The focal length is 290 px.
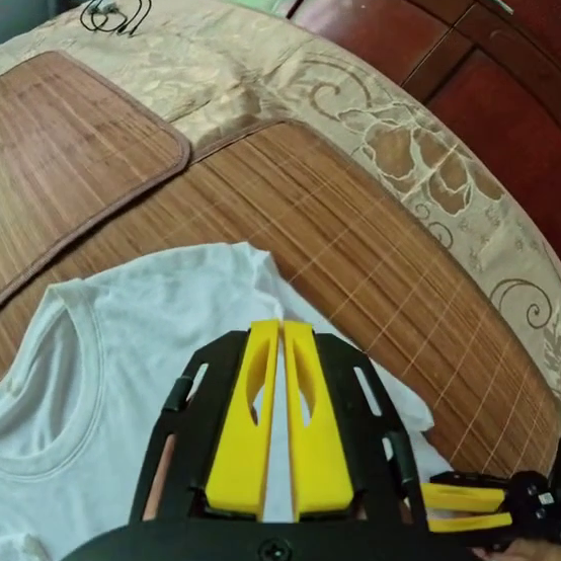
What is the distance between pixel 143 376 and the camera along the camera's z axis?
0.869 feet

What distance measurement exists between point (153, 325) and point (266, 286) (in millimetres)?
137

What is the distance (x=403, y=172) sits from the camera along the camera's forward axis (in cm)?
49.7

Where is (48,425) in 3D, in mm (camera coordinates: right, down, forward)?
(-249, 142, 214)

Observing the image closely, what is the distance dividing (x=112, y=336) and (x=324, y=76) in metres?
0.596

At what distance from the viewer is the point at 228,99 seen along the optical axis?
0.485 metres

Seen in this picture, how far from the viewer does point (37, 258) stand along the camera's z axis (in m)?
0.290

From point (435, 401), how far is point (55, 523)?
50.5 cm

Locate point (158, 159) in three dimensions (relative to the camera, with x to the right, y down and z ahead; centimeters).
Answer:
(-18.2, -18.9, 39.8)

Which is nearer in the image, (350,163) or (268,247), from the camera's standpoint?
(268,247)

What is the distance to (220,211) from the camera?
1.259 ft

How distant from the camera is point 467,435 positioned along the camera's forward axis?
13.17 inches

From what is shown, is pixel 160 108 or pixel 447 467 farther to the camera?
pixel 160 108

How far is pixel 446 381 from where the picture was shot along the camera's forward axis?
364 millimetres

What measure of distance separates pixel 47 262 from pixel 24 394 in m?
0.164

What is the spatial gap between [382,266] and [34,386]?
477 mm

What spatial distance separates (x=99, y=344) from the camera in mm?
265

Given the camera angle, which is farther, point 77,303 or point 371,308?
point 371,308

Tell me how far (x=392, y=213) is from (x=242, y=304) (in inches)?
12.61

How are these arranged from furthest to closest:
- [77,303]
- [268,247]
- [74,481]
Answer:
[268,247], [77,303], [74,481]

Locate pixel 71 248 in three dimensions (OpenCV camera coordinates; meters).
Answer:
(-0.265, -0.051, 0.309)

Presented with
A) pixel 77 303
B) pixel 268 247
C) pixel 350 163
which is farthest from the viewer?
pixel 350 163

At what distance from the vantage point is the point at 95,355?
259 millimetres
